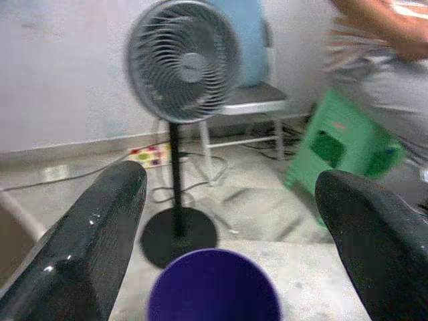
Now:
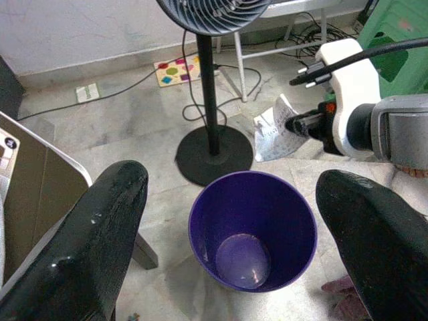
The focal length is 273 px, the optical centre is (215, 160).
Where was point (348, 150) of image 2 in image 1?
moved
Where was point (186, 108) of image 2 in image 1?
[155, 190]
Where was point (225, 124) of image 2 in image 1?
[191, 206]
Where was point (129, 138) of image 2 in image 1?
hidden
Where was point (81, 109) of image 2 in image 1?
[47, 188]
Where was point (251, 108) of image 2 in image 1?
[217, 191]
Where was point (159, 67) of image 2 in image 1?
[131, 152]
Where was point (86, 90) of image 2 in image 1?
[55, 171]
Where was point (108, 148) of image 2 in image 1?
hidden
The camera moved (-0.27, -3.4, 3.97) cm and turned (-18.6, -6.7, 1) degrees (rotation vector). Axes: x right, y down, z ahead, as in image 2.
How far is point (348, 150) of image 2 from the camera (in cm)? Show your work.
Match in image 1: it moved, so can't triangulate
Depth by eye ~ 27.0 cm
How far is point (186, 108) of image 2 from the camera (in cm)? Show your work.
Match in image 1: (155, 190)
Lens distortion: small
Without the rotation = (155, 190) rotated by (18.6, 6.7, -1) degrees = (187, 101)
Shift in y = 101 - 108 = -7 px, too small to triangulate
Depth by eye ~ 117.3 cm
